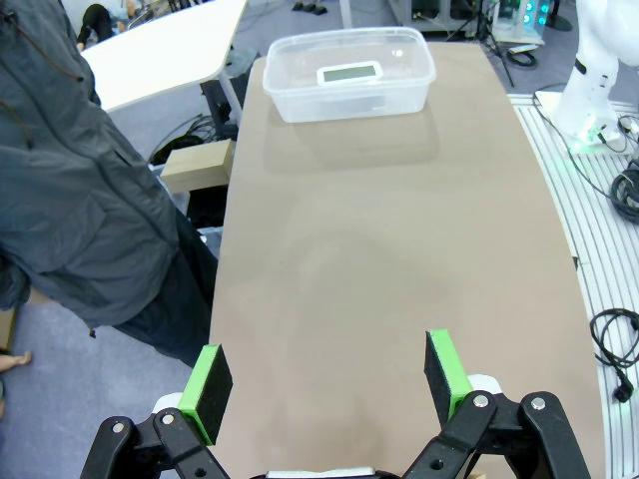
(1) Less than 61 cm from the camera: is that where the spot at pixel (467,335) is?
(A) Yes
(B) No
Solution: (A)
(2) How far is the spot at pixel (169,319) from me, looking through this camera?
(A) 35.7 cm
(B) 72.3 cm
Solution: (B)
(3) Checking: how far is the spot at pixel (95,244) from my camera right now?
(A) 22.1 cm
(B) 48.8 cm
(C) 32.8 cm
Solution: (B)
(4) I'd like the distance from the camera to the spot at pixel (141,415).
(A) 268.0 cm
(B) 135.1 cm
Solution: (B)
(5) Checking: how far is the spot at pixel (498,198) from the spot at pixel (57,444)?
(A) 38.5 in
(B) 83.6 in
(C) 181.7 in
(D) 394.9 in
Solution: (B)
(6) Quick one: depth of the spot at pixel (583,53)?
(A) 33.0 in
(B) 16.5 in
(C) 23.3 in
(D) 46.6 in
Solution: (C)
